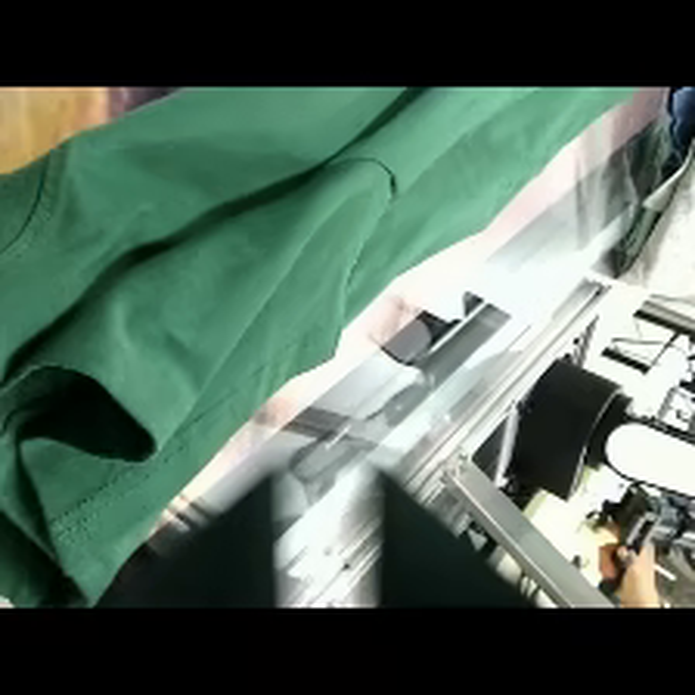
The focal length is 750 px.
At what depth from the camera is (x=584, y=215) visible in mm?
745

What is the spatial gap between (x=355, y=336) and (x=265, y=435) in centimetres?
9.0

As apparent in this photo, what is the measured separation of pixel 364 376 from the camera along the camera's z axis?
525mm

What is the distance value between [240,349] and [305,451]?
16.1 centimetres

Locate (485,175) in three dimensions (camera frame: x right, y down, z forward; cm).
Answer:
(10.6, -12.1, 48.7)

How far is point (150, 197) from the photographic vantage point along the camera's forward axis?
0.28 meters

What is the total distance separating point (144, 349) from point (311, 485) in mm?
251

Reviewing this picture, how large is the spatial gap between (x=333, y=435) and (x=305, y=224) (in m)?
0.21

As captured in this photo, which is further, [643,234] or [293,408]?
[643,234]

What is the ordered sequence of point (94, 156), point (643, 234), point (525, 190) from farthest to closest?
point (643, 234) > point (525, 190) > point (94, 156)

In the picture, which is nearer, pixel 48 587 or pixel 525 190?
pixel 48 587

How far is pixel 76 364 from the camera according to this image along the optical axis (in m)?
0.27

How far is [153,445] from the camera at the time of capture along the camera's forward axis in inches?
12.26

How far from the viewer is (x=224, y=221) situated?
1.037 ft

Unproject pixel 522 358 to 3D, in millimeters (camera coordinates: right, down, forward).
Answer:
(203, -1, 761)

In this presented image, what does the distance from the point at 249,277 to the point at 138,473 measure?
0.333 ft

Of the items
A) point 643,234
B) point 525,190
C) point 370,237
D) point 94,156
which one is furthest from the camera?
point 643,234

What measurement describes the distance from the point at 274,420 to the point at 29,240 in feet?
0.75

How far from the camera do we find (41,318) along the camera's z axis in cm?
26.5

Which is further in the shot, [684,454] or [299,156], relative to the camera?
[684,454]

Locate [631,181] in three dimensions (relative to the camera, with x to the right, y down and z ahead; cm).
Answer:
(33.6, -19.5, 81.4)

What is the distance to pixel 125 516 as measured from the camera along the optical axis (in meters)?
0.34

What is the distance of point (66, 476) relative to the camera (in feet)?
0.99
